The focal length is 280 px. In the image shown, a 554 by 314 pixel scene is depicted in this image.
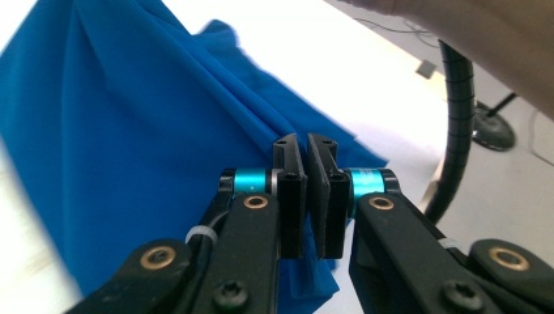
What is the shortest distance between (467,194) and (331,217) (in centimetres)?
133.4

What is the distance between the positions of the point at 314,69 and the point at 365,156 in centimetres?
11.6

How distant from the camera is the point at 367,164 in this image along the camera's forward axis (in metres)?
0.235

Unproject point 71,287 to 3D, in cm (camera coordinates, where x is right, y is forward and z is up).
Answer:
(-9.8, 13.4, -6.2)

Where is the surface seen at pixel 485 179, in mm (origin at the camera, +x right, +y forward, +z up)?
(919, 1242, -100)

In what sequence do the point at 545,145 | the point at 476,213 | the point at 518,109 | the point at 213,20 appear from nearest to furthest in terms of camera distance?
the point at 213,20 < the point at 476,213 < the point at 545,145 < the point at 518,109

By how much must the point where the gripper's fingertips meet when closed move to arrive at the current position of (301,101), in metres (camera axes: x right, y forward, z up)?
(0.012, 0.142, 0.052)

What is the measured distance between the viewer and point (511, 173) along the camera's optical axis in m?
1.309

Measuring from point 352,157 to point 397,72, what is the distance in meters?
0.169

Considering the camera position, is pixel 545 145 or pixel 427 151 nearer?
pixel 427 151

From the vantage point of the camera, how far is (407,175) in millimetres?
241

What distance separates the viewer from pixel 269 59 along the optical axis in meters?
0.292

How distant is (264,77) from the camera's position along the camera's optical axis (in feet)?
0.855

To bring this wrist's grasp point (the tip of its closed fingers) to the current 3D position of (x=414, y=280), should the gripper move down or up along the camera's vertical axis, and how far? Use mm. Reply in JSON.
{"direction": "down", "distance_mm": 20}

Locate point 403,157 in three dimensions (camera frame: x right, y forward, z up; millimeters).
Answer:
(112, 253, 0)

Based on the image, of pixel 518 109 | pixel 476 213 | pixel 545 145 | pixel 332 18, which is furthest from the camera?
pixel 518 109

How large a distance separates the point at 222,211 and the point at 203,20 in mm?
285

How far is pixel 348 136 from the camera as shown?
24.3cm

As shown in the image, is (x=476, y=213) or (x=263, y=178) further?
(x=476, y=213)

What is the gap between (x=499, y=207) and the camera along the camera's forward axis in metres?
1.166

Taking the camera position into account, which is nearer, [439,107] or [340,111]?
[340,111]

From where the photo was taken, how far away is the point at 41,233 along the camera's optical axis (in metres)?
0.145

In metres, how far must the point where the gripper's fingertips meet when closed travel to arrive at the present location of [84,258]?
0.117

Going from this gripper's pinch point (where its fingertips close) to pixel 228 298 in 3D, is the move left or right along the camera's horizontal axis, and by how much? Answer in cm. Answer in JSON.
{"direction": "left", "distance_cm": 1.8}

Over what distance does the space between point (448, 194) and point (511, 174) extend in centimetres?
146.5

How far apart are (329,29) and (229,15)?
0.423ft

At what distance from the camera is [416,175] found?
244mm
